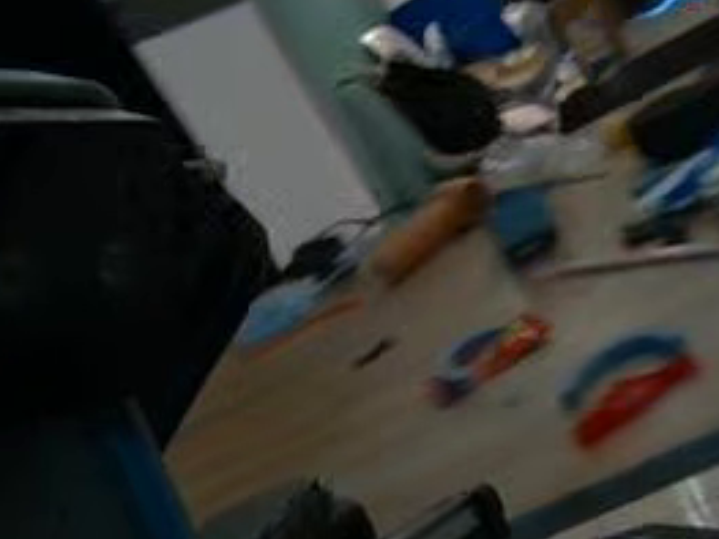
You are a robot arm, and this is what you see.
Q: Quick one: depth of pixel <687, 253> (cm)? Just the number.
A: 64.3
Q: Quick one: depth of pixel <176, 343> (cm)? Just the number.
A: 16.7
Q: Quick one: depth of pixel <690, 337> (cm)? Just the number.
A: 52.4
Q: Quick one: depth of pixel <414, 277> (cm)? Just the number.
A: 96.8
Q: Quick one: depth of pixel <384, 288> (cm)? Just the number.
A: 97.6
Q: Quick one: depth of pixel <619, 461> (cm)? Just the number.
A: 45.7
